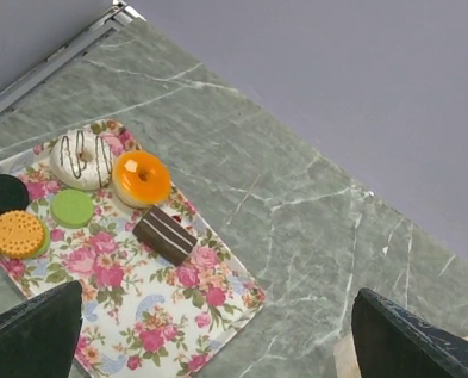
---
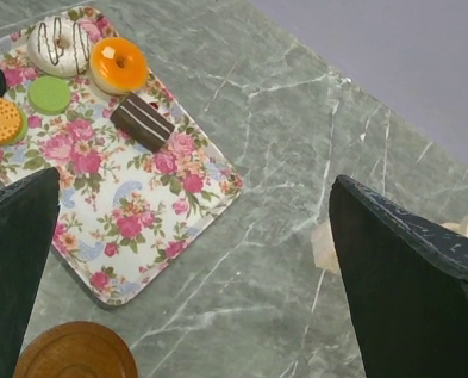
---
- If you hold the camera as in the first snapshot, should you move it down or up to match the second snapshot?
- down
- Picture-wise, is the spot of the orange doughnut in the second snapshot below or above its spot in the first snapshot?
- above
